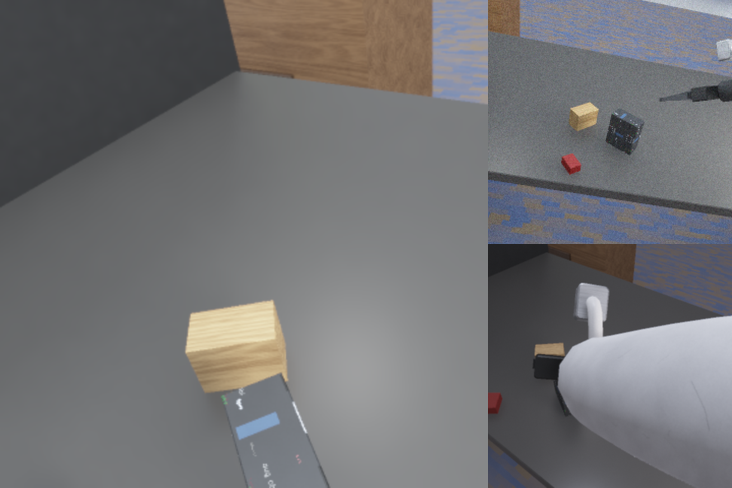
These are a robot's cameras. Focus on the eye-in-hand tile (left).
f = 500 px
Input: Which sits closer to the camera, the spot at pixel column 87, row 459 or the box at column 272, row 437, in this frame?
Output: the box at column 272, row 437
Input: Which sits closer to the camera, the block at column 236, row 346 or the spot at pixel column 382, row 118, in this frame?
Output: the block at column 236, row 346
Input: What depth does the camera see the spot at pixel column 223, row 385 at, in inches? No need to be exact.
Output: 16 in
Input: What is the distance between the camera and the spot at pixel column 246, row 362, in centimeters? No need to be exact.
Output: 38 cm
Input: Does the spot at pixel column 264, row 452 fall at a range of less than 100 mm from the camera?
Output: no
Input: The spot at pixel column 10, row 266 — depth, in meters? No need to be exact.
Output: 0.61 m
